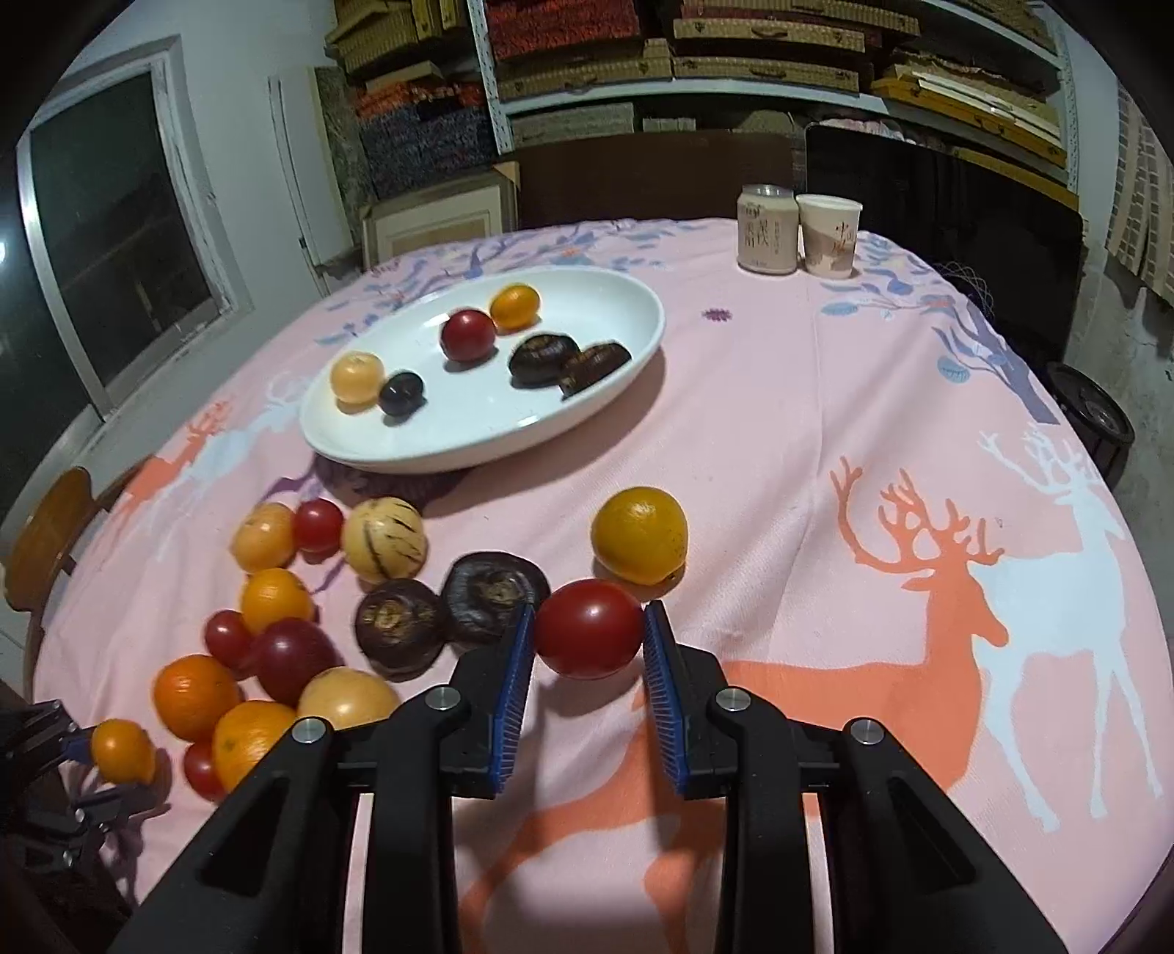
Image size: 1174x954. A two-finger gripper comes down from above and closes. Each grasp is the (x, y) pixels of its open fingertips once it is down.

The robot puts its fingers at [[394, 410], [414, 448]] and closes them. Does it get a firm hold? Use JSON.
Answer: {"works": false, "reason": "finger_hits_object"}

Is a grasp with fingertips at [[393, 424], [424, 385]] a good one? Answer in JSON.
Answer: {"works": true}

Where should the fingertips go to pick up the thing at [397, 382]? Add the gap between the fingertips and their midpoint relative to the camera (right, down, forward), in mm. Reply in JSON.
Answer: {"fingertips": [[373, 415], [437, 393]], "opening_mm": 46, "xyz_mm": [-120, -63, 273]}

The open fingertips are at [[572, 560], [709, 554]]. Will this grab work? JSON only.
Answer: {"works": true}

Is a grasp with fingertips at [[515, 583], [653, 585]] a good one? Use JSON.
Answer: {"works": false, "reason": "finger_hits_object"}

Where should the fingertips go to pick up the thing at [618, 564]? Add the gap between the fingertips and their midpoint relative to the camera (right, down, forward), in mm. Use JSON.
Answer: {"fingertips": [[566, 546], [718, 548]], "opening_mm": 61, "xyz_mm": [20, 19, 177]}

